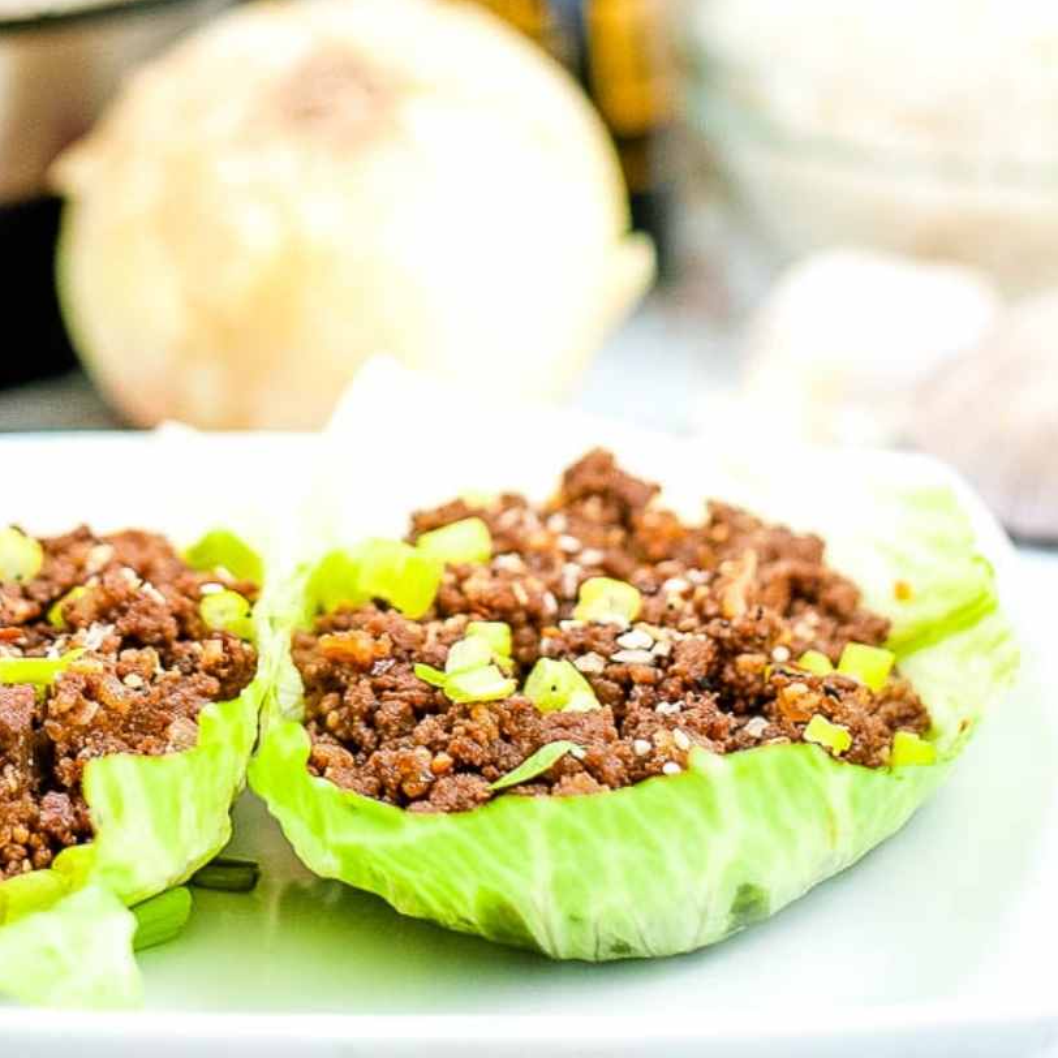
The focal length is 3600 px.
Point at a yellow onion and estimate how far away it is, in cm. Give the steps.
Position in the image: (340, 214)
Edges: (59, 252), (622, 181)
Apparent size = √((622 − 59)² + (252 − 181)²) = 567 px
Actual size ≈ 11.1 cm
Depth = focal length × actual size / apparent size = 3600 × 11.1 / 567 = 70.5 cm
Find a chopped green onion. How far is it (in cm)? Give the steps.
Position in the image: (468, 683)
Edges: (416, 675), (515, 686)
Apparent size = √((515 − 416)² + (686 − 675)²) = 100 px
Actual size ≈ 1.4 cm
Depth = focal length × actual size / apparent size = 3600 × 1.4 / 100 = 50.4 cm
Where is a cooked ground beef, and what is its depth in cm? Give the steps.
Position in the image: (631, 670)
Edges: (306, 689), (884, 619)
Apparent size = √((884 − 306)² + (689 − 619)²) = 582 px
Actual size ≈ 8.6 cm
Depth = focal length × actual size / apparent size = 3600 × 8.6 / 582 = 53.2 cm
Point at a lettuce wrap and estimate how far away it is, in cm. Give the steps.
Position in the image: (656, 822)
Edges: (262, 740), (1013, 672)
Apparent size = √((1013 − 262)² + (740 − 672)²) = 754 px
Actual size ≈ 10.5 cm
Depth = focal length × actual size / apparent size = 3600 × 10.5 / 754 = 50.1 cm
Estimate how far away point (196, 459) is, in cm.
59.1
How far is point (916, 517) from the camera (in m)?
0.568
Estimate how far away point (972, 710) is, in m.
0.533
